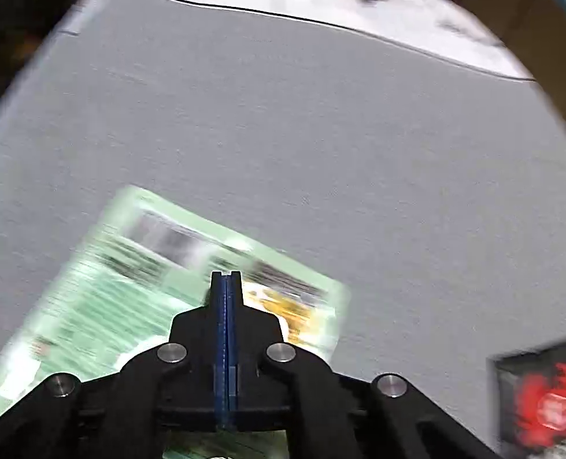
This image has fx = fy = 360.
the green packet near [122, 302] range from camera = 11.1 cm
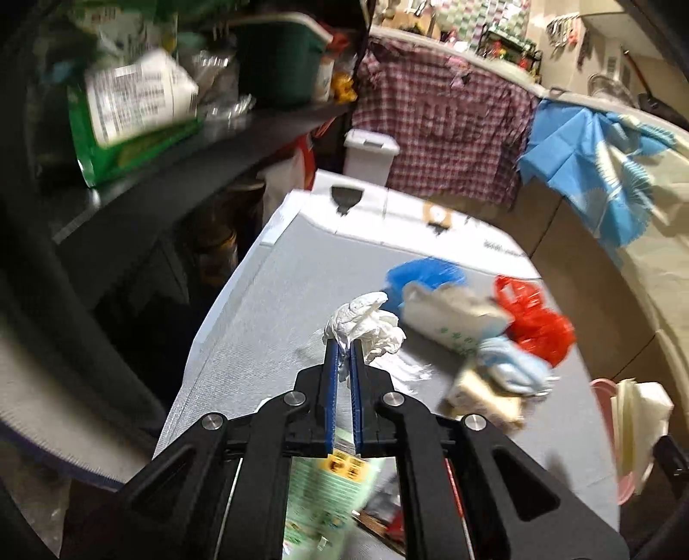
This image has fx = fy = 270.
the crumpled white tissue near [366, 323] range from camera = 12.4 cm
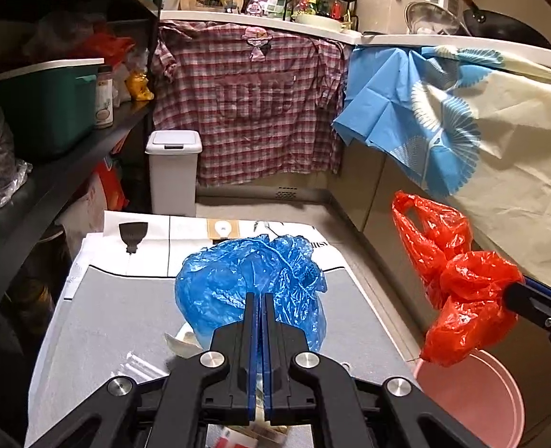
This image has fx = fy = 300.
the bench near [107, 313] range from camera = 33.1 cm
